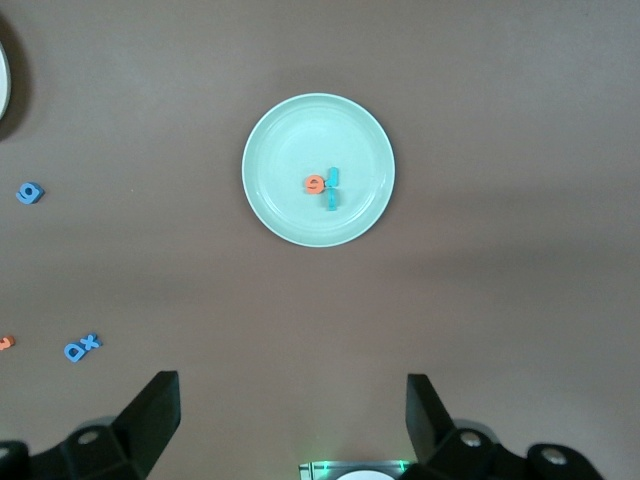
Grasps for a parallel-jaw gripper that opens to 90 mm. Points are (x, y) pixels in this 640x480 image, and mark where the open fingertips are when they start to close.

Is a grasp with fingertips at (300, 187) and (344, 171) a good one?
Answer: Yes

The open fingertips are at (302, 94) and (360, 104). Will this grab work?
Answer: No

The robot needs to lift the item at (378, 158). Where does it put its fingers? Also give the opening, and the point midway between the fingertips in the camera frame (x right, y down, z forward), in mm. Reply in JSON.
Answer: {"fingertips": [[295, 170], [350, 176]], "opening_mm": 74, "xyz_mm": [0, -92, 523]}

